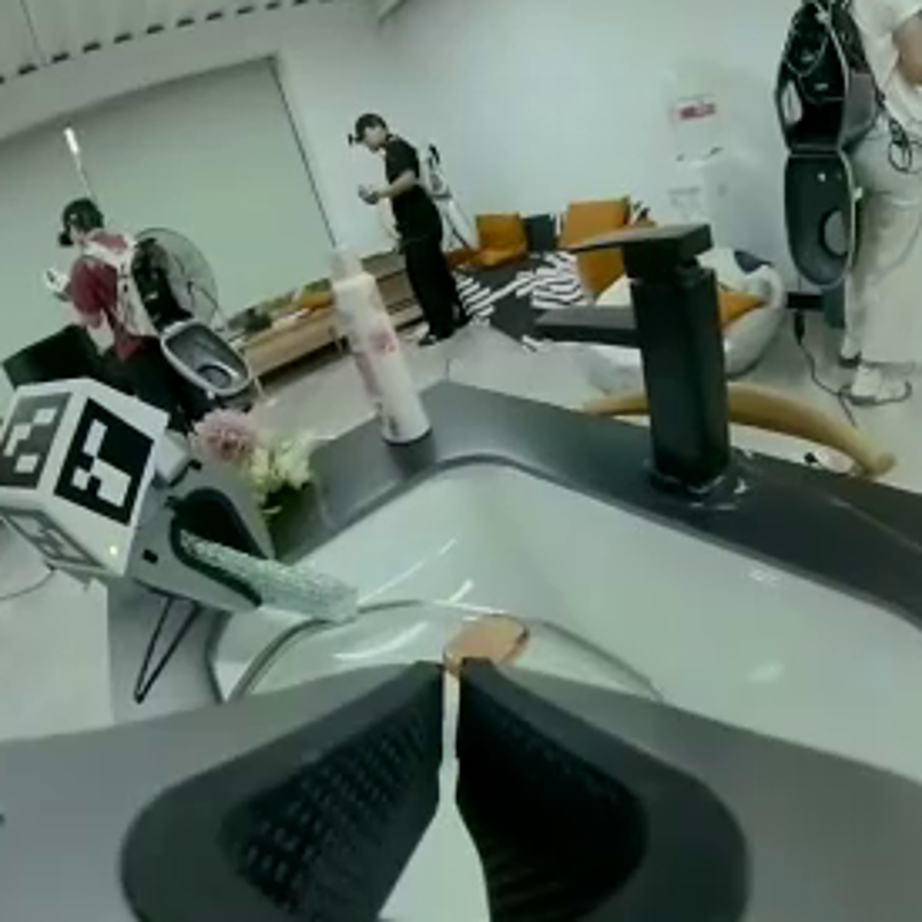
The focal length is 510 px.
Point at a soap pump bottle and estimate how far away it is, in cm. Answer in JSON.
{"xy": [377, 357], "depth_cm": 51.5}
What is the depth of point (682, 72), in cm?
209.1
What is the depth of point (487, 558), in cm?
41.7
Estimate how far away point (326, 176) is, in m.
4.06
